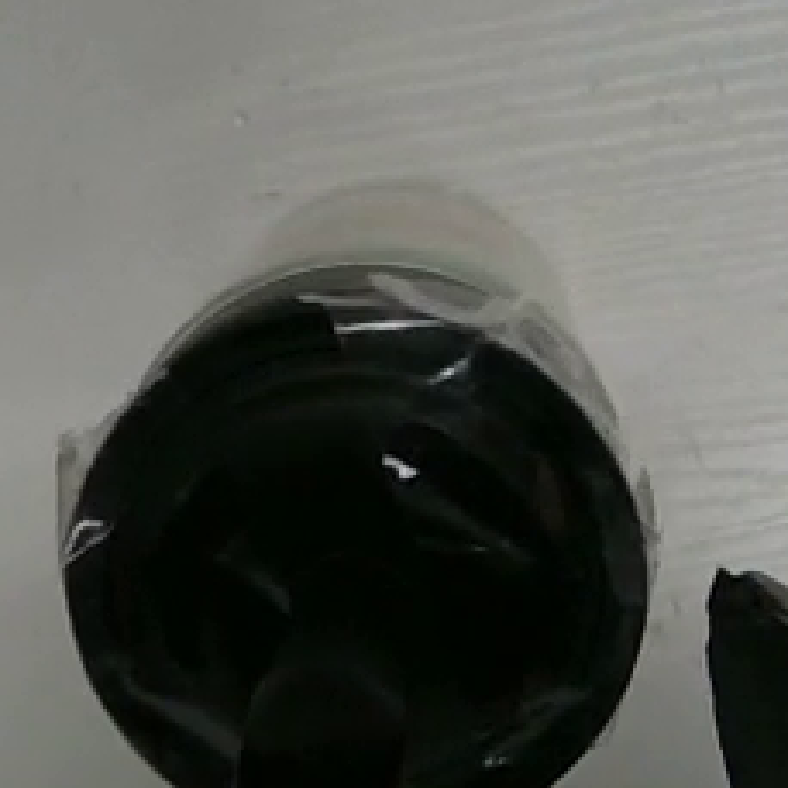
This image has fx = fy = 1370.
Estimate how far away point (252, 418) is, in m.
0.132
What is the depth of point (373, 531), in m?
0.131
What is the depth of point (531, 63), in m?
0.230
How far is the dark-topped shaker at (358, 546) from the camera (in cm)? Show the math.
Real size: about 6.1 cm
Edge pixels: (166, 349), (572, 765)
Size in the image = sqrt((572 - 166)^2 + (765 - 349)^2) = 581 px
Distance from the camera = focal length * real size / size in the image = 1370 * 6.1 / 581 = 14.4 cm
